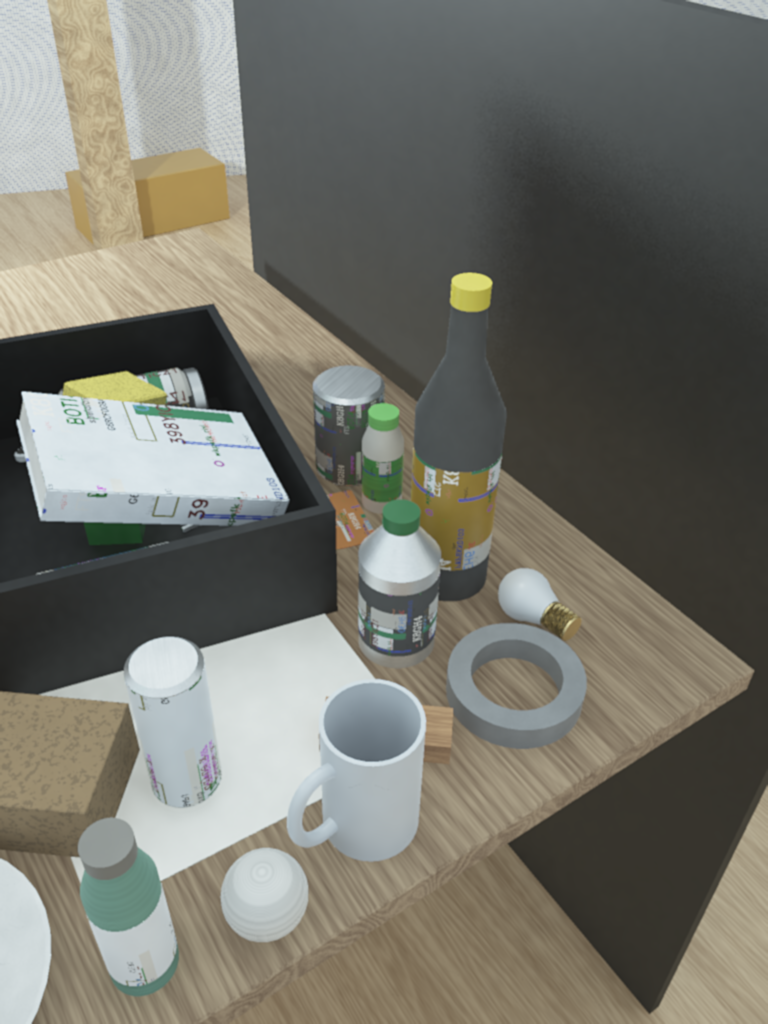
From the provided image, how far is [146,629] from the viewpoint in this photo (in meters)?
0.757

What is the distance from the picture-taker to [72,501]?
695 mm

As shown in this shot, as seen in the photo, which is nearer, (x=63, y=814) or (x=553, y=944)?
(x=63, y=814)

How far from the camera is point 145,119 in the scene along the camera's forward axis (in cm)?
378.9

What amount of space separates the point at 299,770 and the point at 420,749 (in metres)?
0.146

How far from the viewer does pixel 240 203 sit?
377.7cm

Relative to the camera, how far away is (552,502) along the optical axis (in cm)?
111.8

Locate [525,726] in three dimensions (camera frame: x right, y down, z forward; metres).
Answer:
(0.110, 0.167, 0.710)

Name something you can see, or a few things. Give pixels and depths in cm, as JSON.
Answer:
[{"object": "can", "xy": [343, 420], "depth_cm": 92.1}, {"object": "bottle", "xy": [398, 589], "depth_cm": 72.5}]

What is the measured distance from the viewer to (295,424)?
1.069m

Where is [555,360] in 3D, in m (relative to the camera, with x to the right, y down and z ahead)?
(0.192, -0.170, 1.022)

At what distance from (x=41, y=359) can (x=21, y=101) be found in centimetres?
319.1

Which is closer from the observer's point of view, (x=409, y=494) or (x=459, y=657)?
(x=459, y=657)

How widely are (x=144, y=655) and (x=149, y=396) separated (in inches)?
13.79

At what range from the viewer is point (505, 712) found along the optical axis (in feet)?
2.363

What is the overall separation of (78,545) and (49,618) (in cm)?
19.5

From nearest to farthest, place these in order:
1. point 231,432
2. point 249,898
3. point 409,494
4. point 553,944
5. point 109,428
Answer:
point 249,898
point 109,428
point 231,432
point 409,494
point 553,944

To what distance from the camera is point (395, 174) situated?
1158 mm
